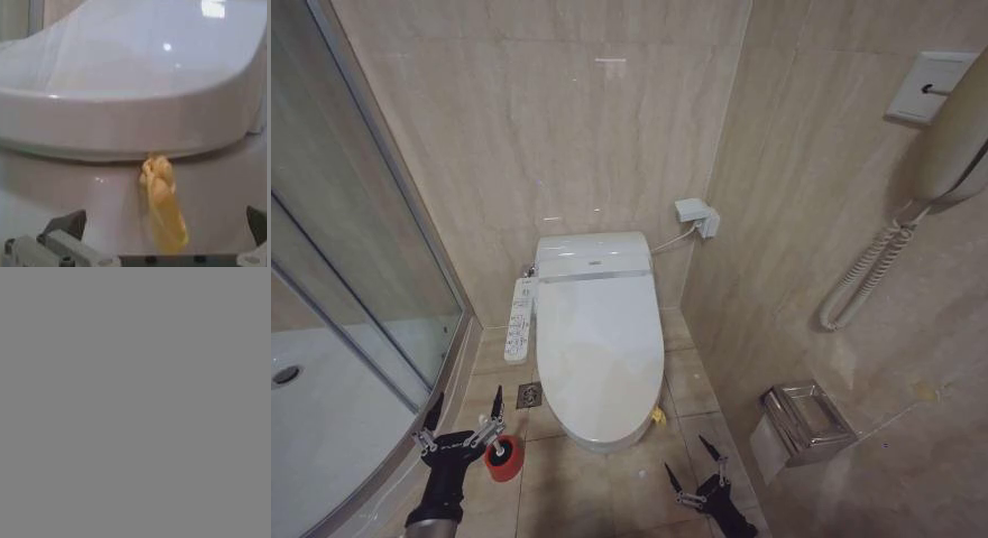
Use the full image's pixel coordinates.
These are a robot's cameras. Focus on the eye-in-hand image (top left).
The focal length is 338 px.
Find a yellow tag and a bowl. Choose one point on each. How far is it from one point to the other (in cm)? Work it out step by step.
Yellow tag: at (163, 200), depth ≈ 30.5 cm
Bowl: at (112, 200), depth ≈ 31.5 cm
Gap in the image plane ≈ 4.7 cm
Depth gap = 31.5 - 30.5 = 1.0 cm
Straight-line distance = √(gap in the image plane² + depth gap²) = √(4.7² + 1.0²) = 4.8 cm
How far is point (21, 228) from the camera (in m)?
0.319
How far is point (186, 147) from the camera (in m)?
0.333
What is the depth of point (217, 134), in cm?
36.2
